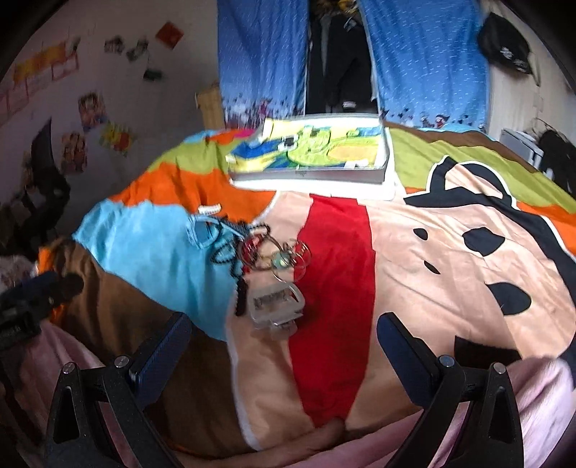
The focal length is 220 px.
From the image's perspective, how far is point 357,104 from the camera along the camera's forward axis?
1083mm

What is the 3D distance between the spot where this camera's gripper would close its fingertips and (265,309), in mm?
109

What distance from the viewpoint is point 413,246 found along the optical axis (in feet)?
0.960

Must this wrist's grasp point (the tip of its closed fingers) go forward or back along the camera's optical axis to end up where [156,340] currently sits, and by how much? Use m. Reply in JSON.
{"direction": "back", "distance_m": 0.053}

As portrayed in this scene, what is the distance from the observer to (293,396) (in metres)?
0.185

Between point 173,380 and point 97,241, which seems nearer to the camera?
point 173,380

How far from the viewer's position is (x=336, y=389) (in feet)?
0.605

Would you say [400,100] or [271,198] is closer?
[271,198]

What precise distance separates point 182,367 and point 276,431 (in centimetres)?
12.6

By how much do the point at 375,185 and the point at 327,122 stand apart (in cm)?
26.9

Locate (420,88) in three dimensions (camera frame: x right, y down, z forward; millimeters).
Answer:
(711, -849, 755)

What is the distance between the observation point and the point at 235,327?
0.243 metres

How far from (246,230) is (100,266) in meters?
0.312

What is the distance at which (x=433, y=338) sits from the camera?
186 millimetres

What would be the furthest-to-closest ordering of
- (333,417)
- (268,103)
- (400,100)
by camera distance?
(268,103), (400,100), (333,417)

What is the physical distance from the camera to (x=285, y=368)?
208 millimetres

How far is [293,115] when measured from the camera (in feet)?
3.765

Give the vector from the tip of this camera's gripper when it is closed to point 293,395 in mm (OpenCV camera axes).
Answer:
(8, 107, 57)

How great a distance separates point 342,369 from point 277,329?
0.087 m

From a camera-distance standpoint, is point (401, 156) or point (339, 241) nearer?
point (339, 241)

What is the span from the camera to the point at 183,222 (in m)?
0.389

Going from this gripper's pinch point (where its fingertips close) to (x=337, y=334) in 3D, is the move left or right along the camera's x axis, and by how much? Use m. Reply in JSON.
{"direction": "right", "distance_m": 0.057}

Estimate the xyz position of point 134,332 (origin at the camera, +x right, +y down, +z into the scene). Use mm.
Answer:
(-202, 110, 232)

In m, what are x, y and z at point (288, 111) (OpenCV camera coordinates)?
(0.025, -0.836, 1.138)

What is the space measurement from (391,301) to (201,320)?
237 mm

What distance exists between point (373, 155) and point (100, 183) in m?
2.165

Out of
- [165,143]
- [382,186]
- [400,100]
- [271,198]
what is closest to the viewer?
[382,186]
